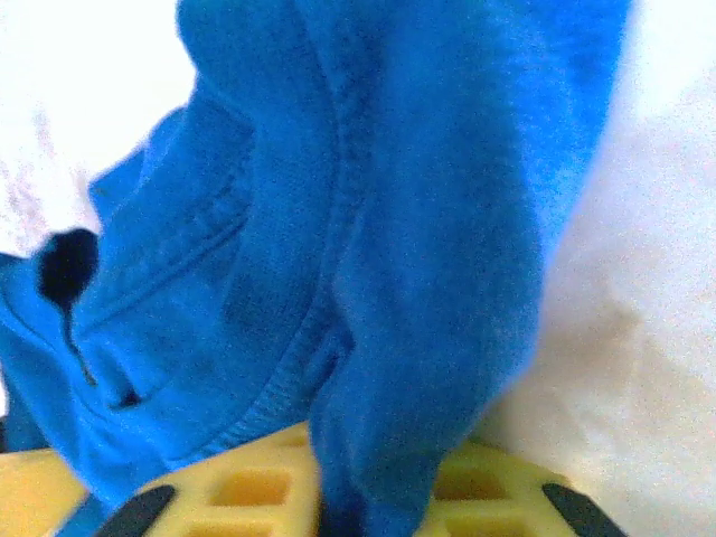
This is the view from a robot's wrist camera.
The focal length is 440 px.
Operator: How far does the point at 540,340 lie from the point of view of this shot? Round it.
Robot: about 7cm
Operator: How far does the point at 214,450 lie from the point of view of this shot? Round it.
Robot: about 10cm
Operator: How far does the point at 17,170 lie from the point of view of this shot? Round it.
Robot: about 30cm
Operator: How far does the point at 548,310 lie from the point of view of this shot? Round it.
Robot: about 6cm
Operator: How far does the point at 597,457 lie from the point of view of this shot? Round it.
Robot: about 6cm
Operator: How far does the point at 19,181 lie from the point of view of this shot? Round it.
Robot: about 30cm
